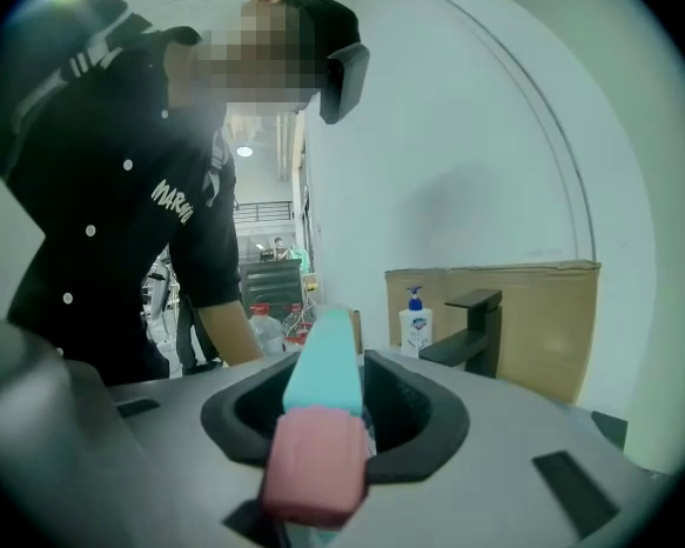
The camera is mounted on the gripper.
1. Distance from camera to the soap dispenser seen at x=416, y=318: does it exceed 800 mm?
no
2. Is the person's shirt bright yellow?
No, it's black.
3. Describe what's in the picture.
A wrist-camera view of a gripper with teal and pink parts over a grey surface with a black-rimmed opening, with a person in black leaning in on the left and a black tap, a pump bottle and cardboard by the wall.
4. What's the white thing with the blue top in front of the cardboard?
A pump soap bottle.
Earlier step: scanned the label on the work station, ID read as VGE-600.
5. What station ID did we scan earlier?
VGE-600
